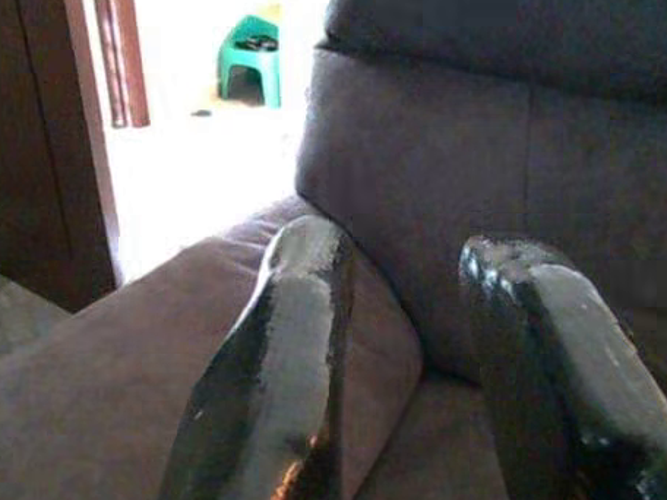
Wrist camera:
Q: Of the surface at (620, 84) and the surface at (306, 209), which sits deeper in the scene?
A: surface at (306, 209)
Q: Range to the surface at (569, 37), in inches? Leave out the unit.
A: 20.3
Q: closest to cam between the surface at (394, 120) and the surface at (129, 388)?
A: surface at (129, 388)
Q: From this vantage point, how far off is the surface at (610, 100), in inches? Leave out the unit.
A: 20.8
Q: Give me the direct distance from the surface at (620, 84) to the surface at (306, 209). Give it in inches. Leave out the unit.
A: 13.2
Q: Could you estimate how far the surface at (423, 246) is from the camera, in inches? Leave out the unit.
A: 23.0
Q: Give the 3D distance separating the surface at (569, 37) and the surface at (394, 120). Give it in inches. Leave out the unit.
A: 6.9
